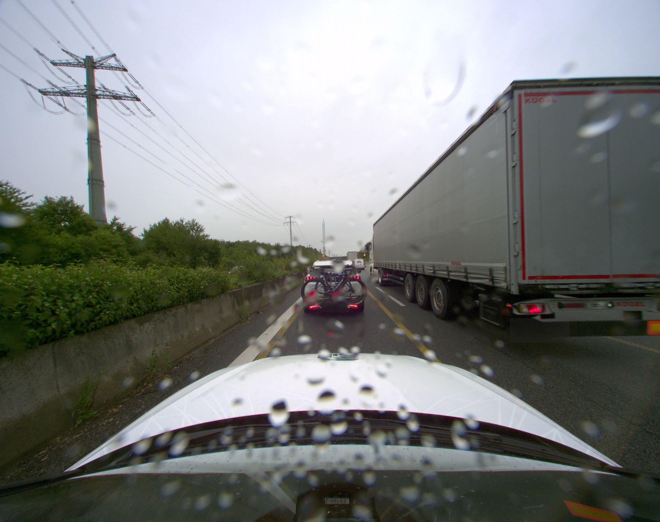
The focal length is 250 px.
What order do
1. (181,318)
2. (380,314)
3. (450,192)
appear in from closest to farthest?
(181,318), (450,192), (380,314)

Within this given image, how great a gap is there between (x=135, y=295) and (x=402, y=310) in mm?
6425

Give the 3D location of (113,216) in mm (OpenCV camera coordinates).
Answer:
(-31536, -6075, 35201)

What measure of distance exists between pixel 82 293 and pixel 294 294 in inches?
351

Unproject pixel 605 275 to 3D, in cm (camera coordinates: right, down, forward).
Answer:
(351, 21, 320)

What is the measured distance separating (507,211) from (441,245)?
7.60 feet

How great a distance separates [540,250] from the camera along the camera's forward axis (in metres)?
3.21

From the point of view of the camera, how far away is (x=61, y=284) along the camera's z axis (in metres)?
2.65

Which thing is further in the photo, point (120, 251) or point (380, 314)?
point (120, 251)

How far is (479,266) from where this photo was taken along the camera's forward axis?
14.3ft

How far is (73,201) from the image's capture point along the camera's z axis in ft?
100

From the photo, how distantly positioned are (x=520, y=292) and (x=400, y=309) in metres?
4.46

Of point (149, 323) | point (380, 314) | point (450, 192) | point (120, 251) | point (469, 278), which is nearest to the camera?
point (149, 323)

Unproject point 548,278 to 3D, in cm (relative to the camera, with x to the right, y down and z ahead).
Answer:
(277, 24, 320)

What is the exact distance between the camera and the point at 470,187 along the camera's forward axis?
4.58m

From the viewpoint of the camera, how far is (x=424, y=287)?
7460 millimetres

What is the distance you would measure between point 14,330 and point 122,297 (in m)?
1.24

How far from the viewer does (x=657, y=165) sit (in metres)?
3.25

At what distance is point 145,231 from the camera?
40106 mm

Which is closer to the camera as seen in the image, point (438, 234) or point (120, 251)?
point (438, 234)

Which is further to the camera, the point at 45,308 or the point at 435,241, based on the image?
the point at 435,241

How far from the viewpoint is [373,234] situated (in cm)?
1729

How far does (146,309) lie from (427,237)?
6337 millimetres
